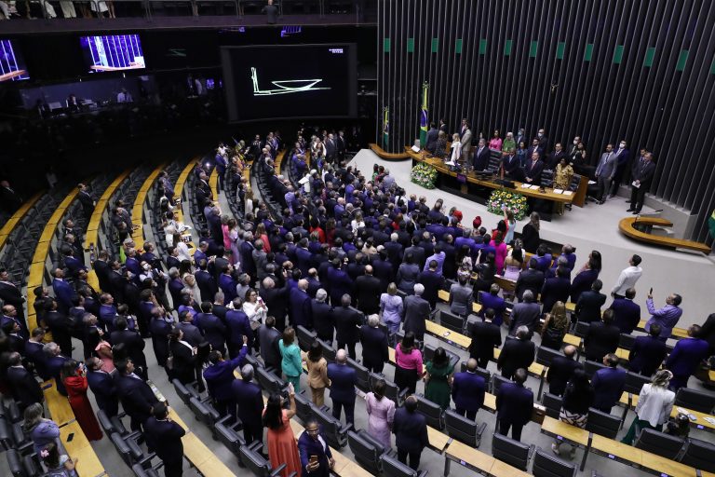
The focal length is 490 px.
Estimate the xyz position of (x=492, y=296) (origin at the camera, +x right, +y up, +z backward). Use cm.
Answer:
(186, -81, -678)

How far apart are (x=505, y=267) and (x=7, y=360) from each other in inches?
283

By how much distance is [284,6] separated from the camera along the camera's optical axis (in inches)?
659

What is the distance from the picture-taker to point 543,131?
13.2 meters

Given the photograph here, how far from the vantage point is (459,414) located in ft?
19.4

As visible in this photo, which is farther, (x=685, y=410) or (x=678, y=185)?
(x=678, y=185)

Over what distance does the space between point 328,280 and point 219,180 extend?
7.88 metres

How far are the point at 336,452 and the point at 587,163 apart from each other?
11369mm

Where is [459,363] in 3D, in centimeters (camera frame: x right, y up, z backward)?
(157, -192, -753)

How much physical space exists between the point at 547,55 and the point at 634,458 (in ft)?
38.1

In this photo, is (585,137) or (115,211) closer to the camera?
(115,211)

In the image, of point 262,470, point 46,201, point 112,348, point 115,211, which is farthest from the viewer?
point 46,201

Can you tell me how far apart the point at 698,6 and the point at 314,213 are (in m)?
9.51

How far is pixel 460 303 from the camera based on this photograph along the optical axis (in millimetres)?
7406

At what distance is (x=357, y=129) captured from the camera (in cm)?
2005

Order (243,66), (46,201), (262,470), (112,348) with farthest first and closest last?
(243,66) > (46,201) > (112,348) > (262,470)

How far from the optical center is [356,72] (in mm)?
18641

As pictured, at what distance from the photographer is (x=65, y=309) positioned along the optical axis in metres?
7.71

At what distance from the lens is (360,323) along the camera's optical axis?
7.40 m

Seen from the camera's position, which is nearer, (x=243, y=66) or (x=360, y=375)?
(x=360, y=375)

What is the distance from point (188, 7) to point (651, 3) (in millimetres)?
13135

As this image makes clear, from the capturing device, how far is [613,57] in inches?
491

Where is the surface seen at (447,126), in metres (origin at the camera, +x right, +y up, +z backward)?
(3.08, 3.85, -16.81)
